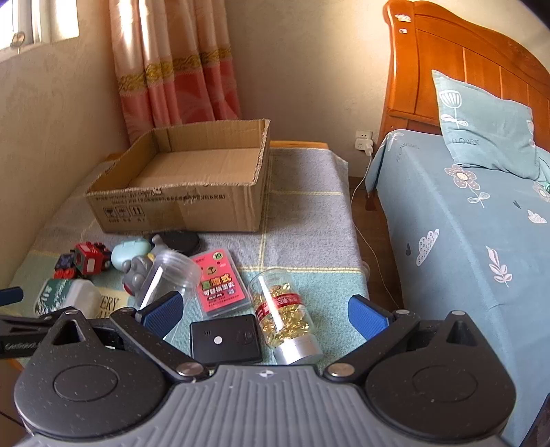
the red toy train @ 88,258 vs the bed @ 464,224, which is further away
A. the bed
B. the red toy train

A

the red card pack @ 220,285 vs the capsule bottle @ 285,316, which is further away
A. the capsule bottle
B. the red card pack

B

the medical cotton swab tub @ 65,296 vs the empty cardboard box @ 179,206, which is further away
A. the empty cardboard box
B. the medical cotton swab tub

A

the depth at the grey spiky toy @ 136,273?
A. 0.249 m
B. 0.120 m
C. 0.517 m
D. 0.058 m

A

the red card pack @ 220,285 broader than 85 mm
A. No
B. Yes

A

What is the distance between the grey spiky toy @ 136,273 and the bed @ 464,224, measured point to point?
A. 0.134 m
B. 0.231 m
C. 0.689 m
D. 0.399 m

C

